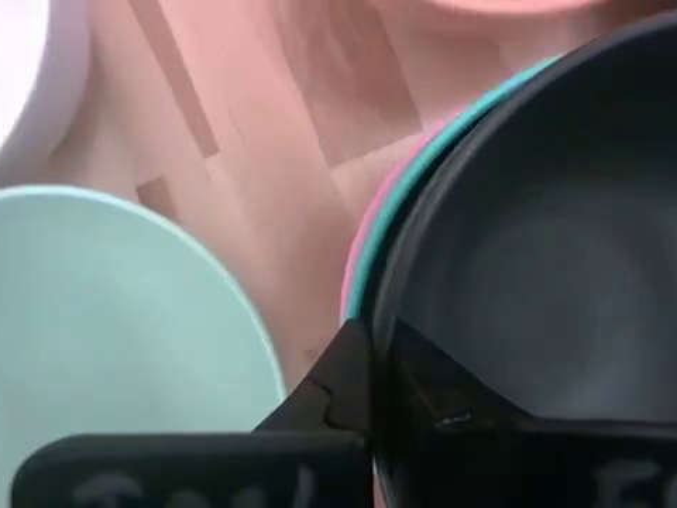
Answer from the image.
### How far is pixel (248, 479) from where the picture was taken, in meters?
~0.035 meters

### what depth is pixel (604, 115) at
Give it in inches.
~4.7 inches

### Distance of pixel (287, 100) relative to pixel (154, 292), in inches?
~4.0 inches

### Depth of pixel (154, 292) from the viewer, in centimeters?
~17.0 centimeters

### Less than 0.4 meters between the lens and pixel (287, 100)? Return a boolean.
true

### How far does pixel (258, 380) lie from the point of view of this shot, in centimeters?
~14.6 centimeters

